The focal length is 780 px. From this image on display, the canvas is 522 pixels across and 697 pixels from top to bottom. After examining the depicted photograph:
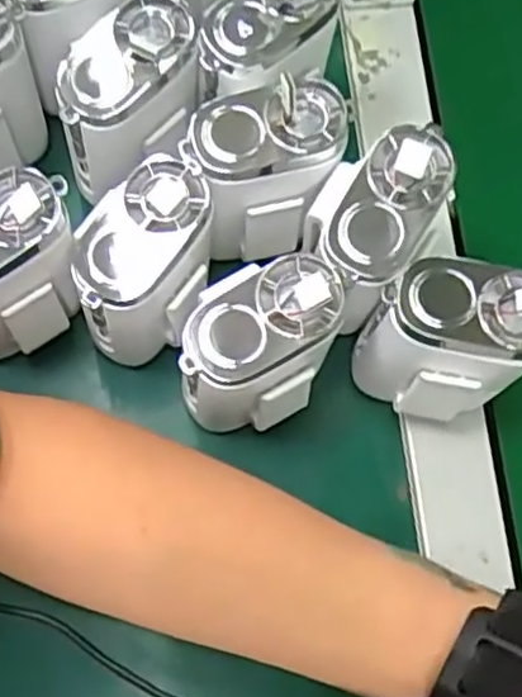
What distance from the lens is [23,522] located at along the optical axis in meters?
0.274

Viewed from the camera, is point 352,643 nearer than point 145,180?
Yes

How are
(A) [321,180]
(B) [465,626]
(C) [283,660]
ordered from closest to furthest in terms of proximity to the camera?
(B) [465,626]
(C) [283,660]
(A) [321,180]

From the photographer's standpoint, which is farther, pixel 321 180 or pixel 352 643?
pixel 321 180

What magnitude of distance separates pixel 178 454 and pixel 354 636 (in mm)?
93

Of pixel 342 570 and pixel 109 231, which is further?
pixel 109 231

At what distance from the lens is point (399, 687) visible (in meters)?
0.258

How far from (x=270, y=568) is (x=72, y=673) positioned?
12.9cm

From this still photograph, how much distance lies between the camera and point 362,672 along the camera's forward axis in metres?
0.262

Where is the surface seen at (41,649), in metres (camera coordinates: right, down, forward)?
(-0.098, 0.134, 0.328)

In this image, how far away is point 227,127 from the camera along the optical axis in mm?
355

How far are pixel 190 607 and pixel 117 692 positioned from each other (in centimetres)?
8.9

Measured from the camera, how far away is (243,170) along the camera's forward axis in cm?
34.0

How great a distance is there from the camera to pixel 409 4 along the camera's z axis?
474 mm

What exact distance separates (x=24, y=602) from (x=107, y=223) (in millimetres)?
160

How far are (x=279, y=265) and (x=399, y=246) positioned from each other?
0.164ft

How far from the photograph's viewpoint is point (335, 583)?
0.259 m

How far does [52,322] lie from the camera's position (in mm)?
357

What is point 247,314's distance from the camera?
31.2 cm

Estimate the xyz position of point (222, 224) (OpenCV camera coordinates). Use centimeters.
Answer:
(-1.9, -5.6, 37.4)

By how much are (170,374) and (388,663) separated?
0.187m

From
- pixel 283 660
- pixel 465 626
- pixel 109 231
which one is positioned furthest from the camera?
pixel 109 231

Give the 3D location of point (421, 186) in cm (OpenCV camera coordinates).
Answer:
(6.4, -6.4, 33.7)
